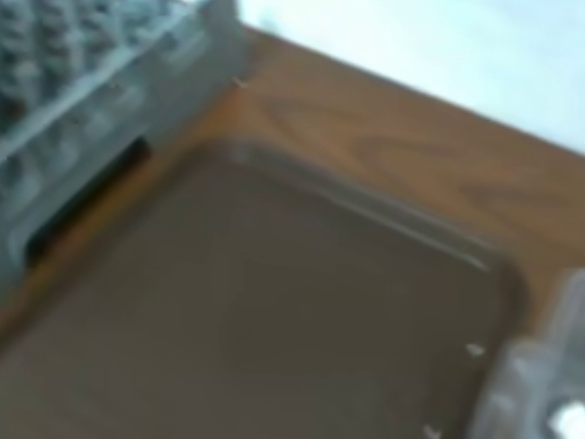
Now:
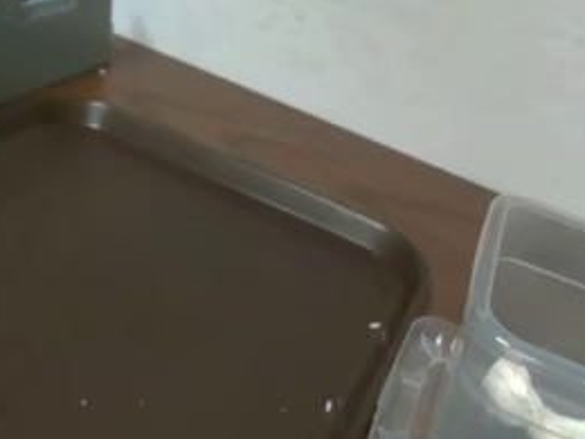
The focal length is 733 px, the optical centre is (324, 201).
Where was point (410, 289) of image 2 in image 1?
[514, 306]
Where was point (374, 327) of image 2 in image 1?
[476, 354]
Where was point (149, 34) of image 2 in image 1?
[278, 25]
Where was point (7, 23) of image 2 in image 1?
[160, 86]
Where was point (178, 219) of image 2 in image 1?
[315, 256]
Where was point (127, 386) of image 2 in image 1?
[284, 431]
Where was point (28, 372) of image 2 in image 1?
[215, 426]
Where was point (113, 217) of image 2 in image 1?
[264, 263]
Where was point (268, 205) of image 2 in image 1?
[390, 227]
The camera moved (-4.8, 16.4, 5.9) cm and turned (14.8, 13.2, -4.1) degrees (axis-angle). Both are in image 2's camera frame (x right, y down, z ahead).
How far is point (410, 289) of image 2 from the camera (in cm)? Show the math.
In image 1: (514, 306)
Lens distortion: small
Corrected for the turn = (514, 306) rotated by (-14.8, -13.2, 4.1) degrees = (333, 513)
Shift in y = 513 − 289 = 224 px
Pixels from centre = 513 − 201 = 312 px
Depth = (focal length × move down − pixels from centre × move ahead) ÷ shift = (733 × 16.4 − 312 × 5.9) ÷ 224 = (12021.2 − 1840.8) ÷ 224 = 10180.4 ÷ 224 = 45.4 cm
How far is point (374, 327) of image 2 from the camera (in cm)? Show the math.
In image 1: (476, 354)
Lens distortion: small
Corrected for the turn = (476, 354) rotated by (-14.8, -13.2, 4.1) degrees = (291, 568)
Shift in y = 568 − 327 = 241 px
Pixels from centre = 568 − 201 = 367 px
Depth = (focal length × move down − pixels from centre × move ahead) ÷ shift = (733 × 16.4 − 367 × 5.9) ÷ 241 = (12021.2 − 2165.3) ÷ 241 = 9855.9 ÷ 241 = 40.9 cm
